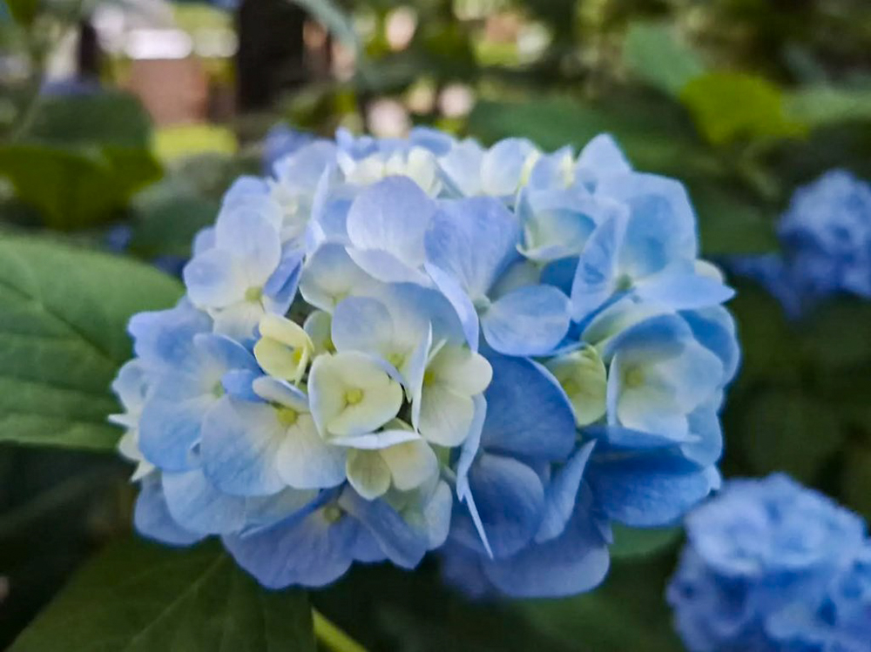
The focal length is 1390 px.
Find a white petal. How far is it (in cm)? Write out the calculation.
Position in the image: (309, 458)
Opposite edges: (287, 429), (333, 486)
Apparent size = sqrt((333 - 287)**2 + (486 - 429)**2) = 73 px
True size ~ 1.7 cm
Depth = focal length * true size / apparent size = 1390 * 1.7 / 73 = 32.4 cm
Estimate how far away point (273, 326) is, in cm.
33.1
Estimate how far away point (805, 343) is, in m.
0.73
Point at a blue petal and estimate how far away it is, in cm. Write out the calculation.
Position in the image: (297, 551)
Opposite edges: (234, 558), (354, 542)
Apparent size = sqrt((354 - 234)**2 + (558 - 542)**2) = 121 px
True size ~ 3.0 cm
Depth = focal length * true size / apparent size = 1390 * 3.0 / 121 = 34.5 cm
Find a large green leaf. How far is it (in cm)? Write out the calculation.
Position in the image: (739, 108)
Opposite edges: (680, 93), (806, 125)
Apparent size = sqrt((806 - 680)**2 + (125 - 93)**2) = 130 px
True size ~ 6.5 cm
Depth = focal length * true size / apparent size = 1390 * 6.5 / 130 = 69.5 cm
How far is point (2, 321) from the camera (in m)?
0.38
